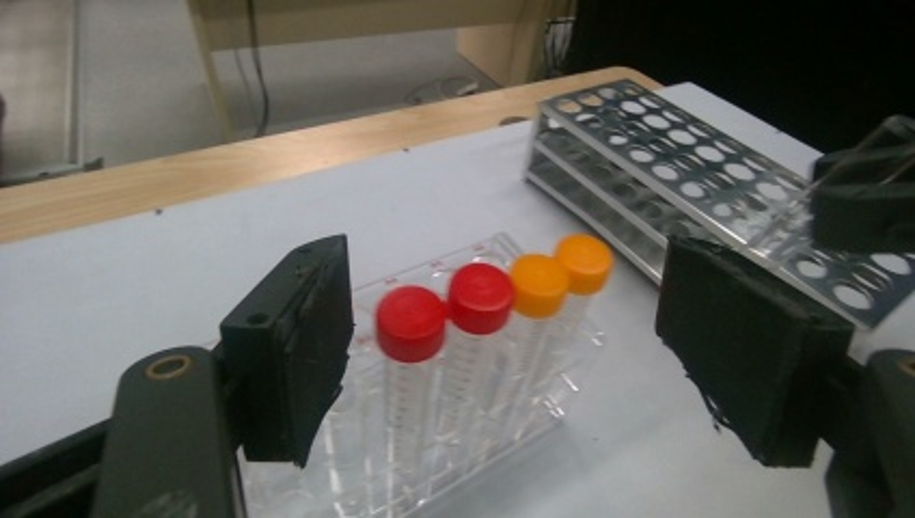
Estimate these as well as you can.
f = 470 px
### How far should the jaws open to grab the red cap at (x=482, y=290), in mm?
My estimate is 19 mm.

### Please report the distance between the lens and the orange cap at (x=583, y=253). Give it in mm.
The camera is 164 mm from the orange cap at (x=583, y=253).

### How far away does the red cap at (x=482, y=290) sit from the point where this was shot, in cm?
That's 14.1 cm.

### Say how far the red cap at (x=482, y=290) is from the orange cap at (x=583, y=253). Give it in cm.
About 4.5 cm, straight-line.

